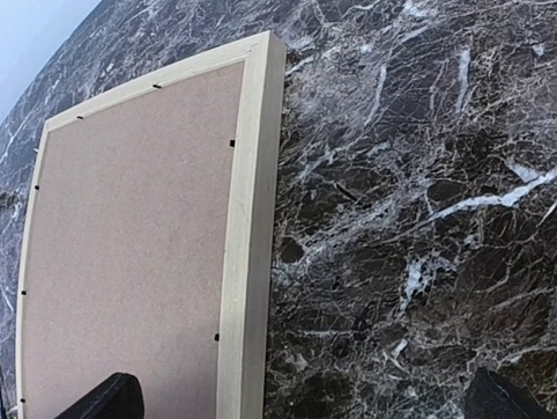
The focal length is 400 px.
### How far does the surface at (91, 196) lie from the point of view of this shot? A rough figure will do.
Estimated at 0.34 m.

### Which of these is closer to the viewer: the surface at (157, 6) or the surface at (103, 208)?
The surface at (103, 208) is the nearer one.

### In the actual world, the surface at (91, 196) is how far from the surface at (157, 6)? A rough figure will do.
Roughly 0.22 m.

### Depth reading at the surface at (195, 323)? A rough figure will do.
Close to 0.25 m.

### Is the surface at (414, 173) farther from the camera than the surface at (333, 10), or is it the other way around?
Farther: the surface at (333, 10)

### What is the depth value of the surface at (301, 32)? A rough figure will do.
Around 0.27 m.

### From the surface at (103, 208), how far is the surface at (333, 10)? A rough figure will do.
0.25 m

